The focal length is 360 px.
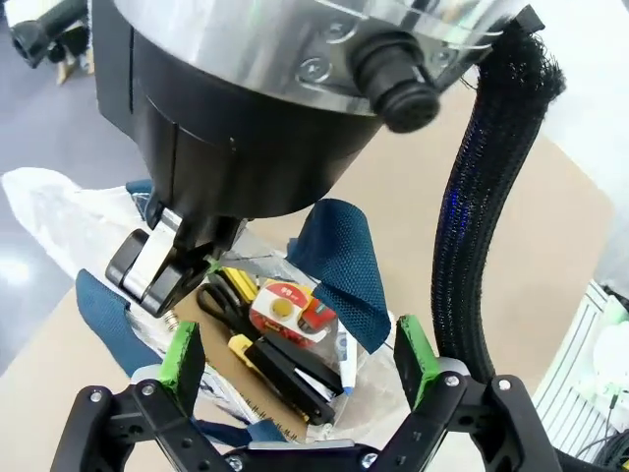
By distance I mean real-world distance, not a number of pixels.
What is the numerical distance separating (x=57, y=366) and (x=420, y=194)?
0.594m

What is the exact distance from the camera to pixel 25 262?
132.3 cm

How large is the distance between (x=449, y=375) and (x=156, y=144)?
0.106 metres

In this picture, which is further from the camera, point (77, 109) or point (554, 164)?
point (77, 109)

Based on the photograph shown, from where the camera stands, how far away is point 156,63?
0.200 feet

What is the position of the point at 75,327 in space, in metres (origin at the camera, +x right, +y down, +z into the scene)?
(-0.341, 0.126, 0.419)

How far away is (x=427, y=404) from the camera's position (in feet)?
0.289

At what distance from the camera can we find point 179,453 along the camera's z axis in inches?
2.80

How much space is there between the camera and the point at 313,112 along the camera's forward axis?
64 millimetres

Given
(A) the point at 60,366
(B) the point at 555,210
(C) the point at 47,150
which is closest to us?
(A) the point at 60,366

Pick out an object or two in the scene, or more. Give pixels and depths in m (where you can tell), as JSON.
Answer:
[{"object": "flat brown cardboard packet", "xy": [219, 355]}, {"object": "red-and-yellow round pack", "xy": [283, 306], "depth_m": 0.433}]

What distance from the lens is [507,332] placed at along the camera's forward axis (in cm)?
43.8

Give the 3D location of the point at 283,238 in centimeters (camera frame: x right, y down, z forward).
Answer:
(-4.0, -0.2, 47.5)

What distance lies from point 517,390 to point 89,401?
128 millimetres

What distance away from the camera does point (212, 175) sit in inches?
3.15

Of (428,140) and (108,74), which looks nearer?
(108,74)

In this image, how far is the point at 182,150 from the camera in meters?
0.076

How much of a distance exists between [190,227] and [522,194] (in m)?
0.563
